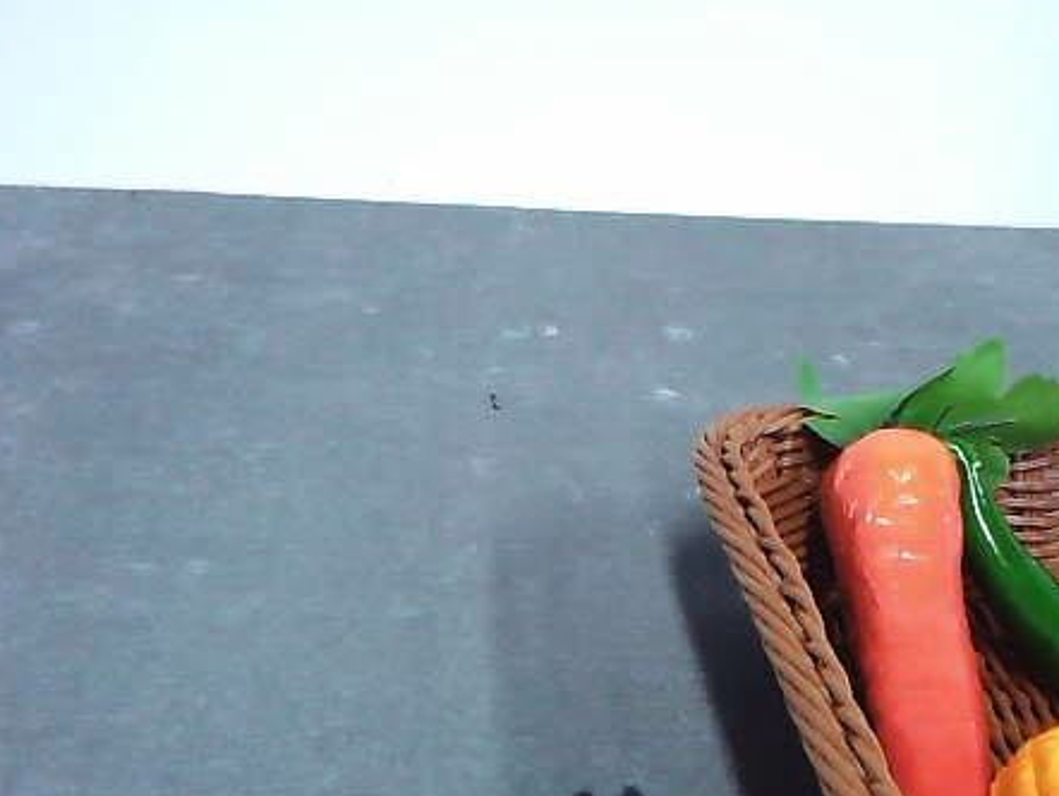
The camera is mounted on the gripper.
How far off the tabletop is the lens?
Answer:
212 millimetres
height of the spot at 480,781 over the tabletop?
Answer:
0 millimetres
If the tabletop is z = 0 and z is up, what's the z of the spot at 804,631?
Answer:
64 millimetres
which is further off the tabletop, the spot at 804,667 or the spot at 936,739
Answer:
the spot at 804,667
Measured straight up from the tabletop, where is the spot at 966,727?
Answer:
40 millimetres
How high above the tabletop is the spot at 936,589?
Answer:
52 millimetres
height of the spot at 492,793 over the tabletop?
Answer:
0 millimetres
